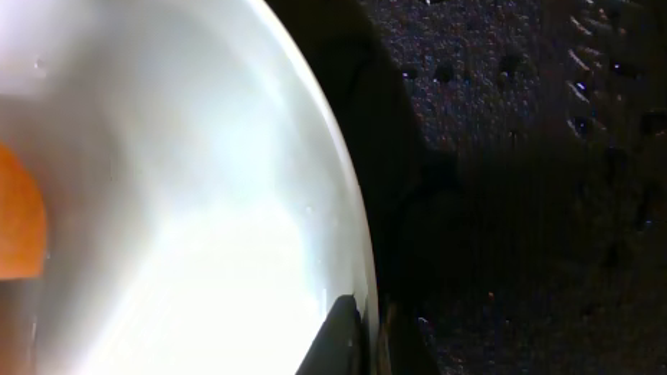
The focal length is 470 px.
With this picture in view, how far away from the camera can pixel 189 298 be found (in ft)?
0.351

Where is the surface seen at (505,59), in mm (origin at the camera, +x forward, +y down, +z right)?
(92, -26, 35)

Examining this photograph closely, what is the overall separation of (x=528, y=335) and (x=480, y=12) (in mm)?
67

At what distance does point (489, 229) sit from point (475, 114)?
24 millimetres

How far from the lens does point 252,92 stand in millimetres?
98

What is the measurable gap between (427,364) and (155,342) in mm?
70

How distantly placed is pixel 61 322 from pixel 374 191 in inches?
3.23

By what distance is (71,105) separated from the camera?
112 millimetres

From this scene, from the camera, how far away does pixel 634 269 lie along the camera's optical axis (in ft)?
0.289

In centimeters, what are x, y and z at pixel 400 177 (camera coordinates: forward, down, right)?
(10.0, -0.2, 1.4)

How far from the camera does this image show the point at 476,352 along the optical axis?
9.8cm

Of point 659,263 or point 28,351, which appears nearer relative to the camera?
point 659,263

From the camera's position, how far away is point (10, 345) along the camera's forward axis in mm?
118

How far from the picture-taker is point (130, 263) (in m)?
0.111

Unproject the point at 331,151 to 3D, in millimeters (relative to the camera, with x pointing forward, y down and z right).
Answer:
(92, -7, 0)

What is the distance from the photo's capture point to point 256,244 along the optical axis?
101 mm

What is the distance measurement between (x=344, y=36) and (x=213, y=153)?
38 millimetres

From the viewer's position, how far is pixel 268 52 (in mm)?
94

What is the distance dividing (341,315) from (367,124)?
3.9 cm
